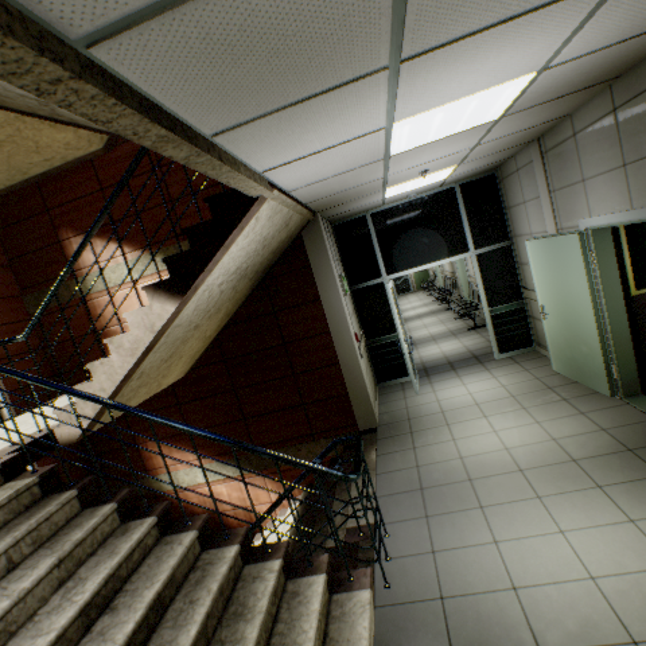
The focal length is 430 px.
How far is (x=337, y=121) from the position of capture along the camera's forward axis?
265 centimetres

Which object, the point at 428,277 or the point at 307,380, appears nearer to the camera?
the point at 307,380

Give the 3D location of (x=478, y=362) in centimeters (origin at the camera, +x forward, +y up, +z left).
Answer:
(824, -78, -293)

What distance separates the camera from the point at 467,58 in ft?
7.61

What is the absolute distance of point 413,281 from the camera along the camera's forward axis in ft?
78.0

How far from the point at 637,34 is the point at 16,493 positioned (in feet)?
17.0

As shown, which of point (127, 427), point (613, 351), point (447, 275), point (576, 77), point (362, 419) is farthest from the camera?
point (447, 275)

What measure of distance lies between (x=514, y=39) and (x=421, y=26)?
0.75 metres

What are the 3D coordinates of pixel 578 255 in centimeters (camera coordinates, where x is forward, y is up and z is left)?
(518, 78, -297)

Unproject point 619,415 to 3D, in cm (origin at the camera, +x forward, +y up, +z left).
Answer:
(488, -105, -330)

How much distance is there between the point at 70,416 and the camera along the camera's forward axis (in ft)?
13.5

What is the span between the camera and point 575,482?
3917 millimetres

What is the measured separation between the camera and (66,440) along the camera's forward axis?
13.6ft

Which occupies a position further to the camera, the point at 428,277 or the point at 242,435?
the point at 428,277

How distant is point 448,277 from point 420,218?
882cm

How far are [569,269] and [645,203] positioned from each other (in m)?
1.61

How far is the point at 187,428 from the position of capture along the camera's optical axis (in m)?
3.16

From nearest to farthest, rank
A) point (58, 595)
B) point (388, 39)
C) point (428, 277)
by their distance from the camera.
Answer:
point (388, 39) → point (58, 595) → point (428, 277)

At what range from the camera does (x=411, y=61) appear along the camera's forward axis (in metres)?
2.13

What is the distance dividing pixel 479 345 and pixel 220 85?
8672 millimetres

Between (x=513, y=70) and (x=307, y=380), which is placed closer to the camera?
(x=513, y=70)

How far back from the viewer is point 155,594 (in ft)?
8.36

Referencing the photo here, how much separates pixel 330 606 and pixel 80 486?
84.1 inches
